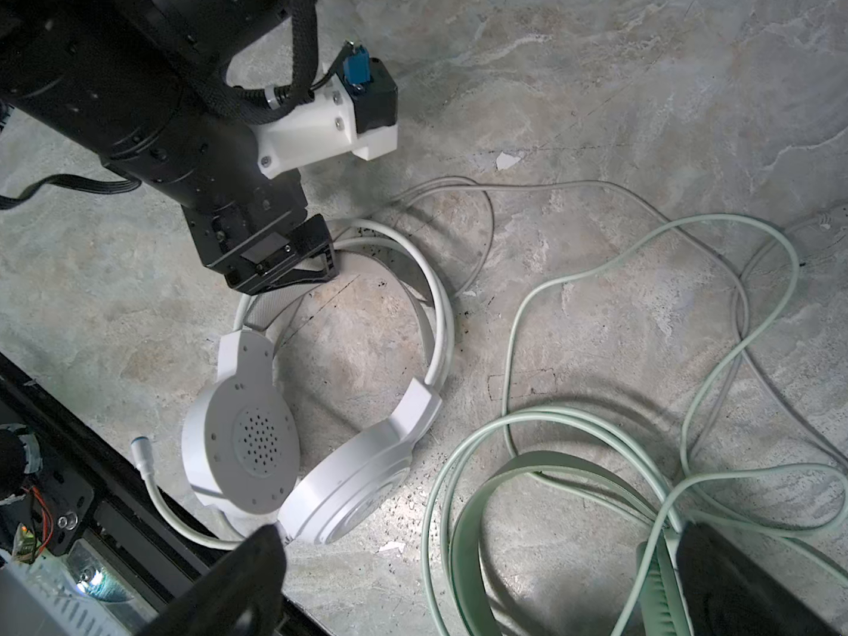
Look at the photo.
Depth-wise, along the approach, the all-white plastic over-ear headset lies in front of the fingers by 165 mm.
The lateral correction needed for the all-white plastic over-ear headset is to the left.
